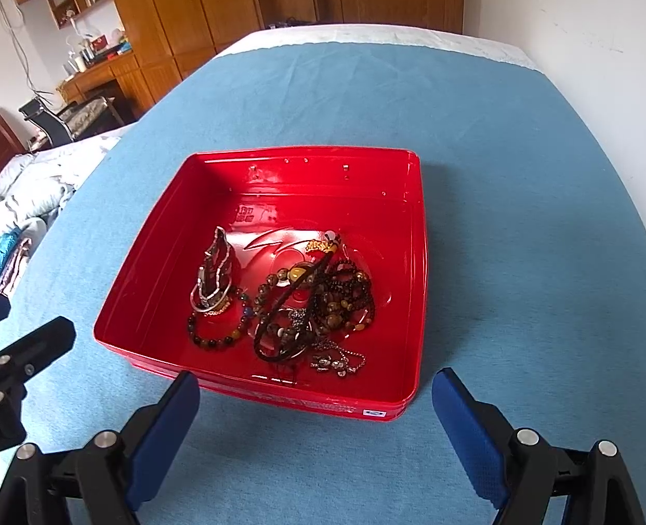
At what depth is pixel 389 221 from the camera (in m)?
0.311

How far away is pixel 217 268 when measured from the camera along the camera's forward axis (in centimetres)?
28.4

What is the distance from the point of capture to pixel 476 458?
0.070 m

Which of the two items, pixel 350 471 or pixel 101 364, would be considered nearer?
pixel 350 471

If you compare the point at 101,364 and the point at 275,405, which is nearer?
the point at 275,405

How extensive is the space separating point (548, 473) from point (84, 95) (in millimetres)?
3406

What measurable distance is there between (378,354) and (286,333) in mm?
72

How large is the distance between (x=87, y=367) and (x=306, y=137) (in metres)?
0.390

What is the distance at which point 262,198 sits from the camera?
1.152 feet

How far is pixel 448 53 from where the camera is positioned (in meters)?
0.651

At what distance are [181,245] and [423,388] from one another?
0.266 meters

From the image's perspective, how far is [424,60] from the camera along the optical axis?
23.90 inches

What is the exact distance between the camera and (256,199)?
0.351 m

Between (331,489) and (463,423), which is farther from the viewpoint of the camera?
(331,489)

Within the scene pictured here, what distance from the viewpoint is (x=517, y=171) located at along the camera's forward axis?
351mm

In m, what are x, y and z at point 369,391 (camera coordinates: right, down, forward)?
(0.034, 0.093, 0.217)

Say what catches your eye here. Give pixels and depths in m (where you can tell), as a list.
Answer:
- silver chain (342, 366)
- red tray (144, 262): 0.261 m
- silver wristwatch (214, 275): 0.280 m
- dark bead bracelet (216, 332)

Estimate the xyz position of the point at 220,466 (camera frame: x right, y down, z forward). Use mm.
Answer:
(-75, 148, 193)
